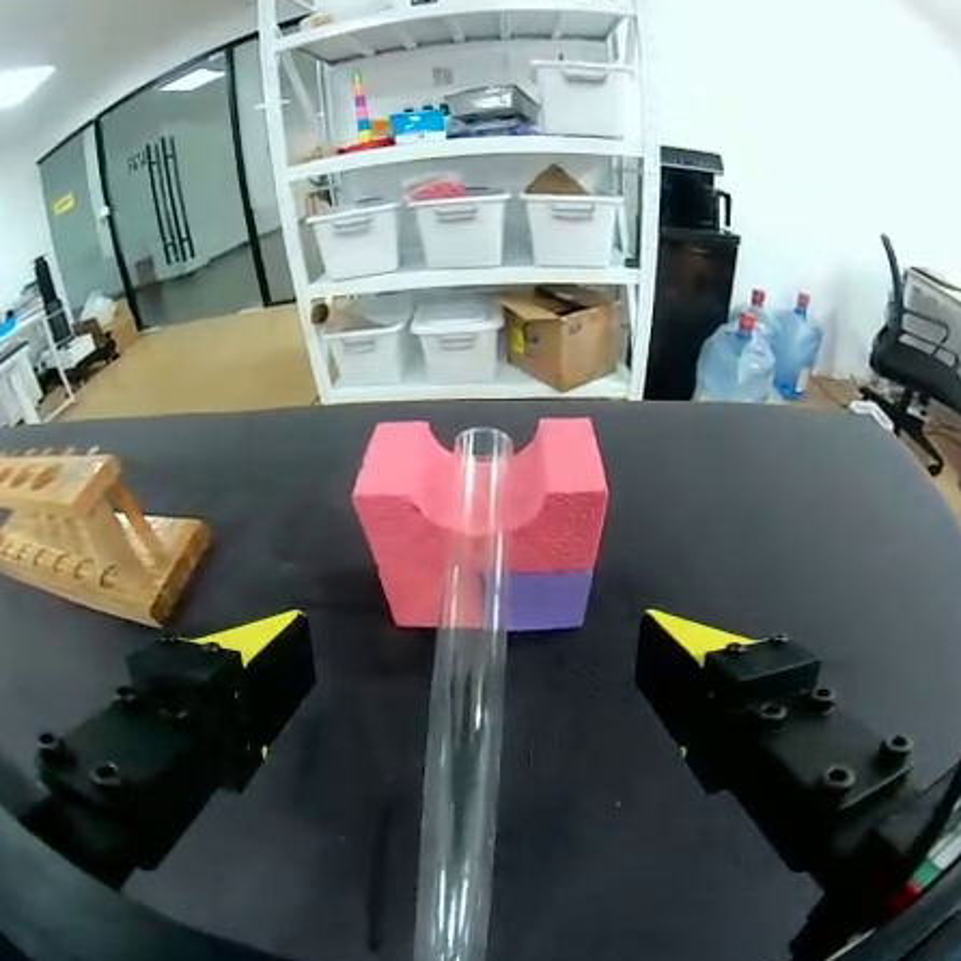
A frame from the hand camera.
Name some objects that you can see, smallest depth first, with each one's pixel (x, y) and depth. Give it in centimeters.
1. pink foam block: [554, 507]; 14.0 cm
2. purple foam block: [537, 602]; 17.1 cm
3. white plastic bin: [576, 98]; 95.0 cm
4. white plastic bin: [567, 229]; 120.0 cm
5. white plastic bin: [464, 231]; 123.2 cm
6. white plastic bin: [363, 240]; 127.0 cm
7. blue water jug: [735, 363]; 127.8 cm
8. cardboard box: [563, 337]; 139.3 cm
9. white plastic bin: [457, 337]; 145.6 cm
10. blue water jug: [798, 337]; 150.9 cm
11. white plastic bin: [363, 354]; 154.2 cm
12. cardboard box: [123, 330]; 289.8 cm

